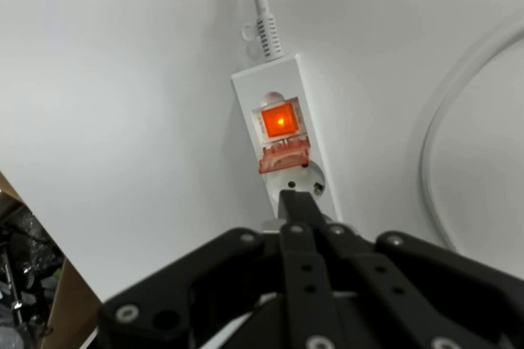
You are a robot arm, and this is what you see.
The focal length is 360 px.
1. Planning a pinch grasp on the orange switch: how wide is it? Answer in a sentence.
The orange switch has a width of 2.1 cm.
2. Depth estimate for the orange switch, please. Answer in a sentence.
The orange switch has a depth from the camera of 23.6 cm.
